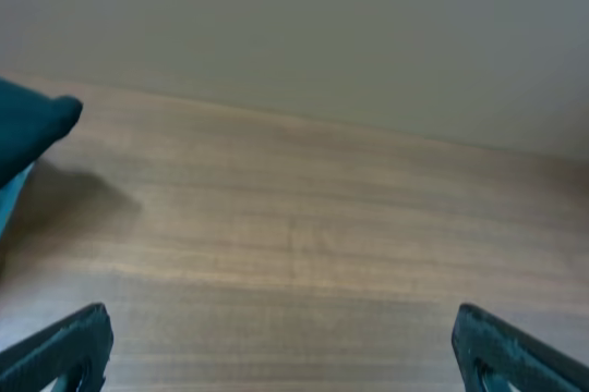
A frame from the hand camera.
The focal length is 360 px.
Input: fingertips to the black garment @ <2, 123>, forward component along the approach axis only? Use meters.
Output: ~0.203 m
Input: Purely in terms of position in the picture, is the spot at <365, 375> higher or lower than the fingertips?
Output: lower
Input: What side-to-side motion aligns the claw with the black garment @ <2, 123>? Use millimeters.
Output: left by 223 mm
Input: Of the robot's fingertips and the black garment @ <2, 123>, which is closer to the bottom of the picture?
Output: the robot's fingertips
